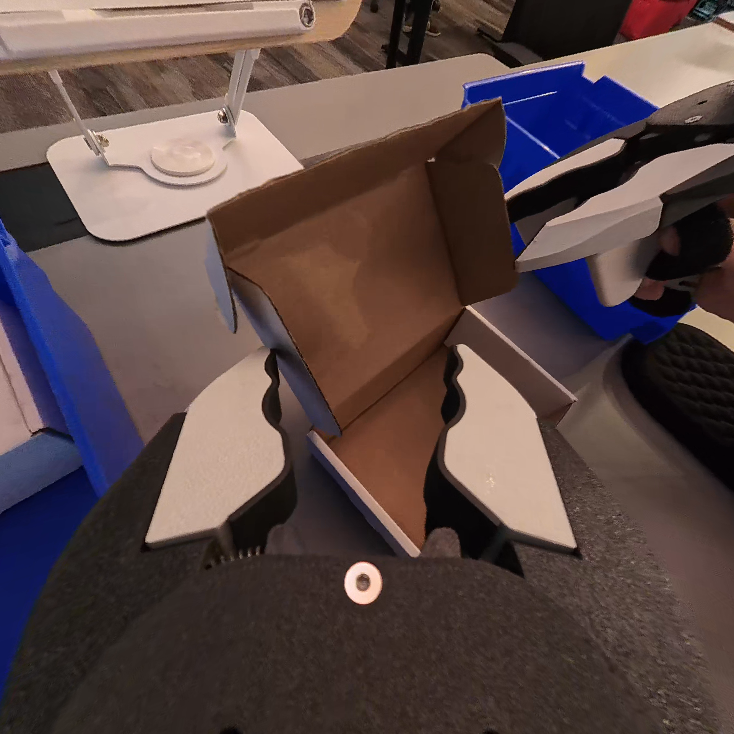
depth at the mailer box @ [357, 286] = 16.2 centimeters
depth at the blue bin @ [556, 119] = 41.2 centimeters
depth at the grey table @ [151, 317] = 25.4 centimeters
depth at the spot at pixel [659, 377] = 28.1 centimeters
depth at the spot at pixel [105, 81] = 157.3 centimeters
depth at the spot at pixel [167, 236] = 29.3 centimeters
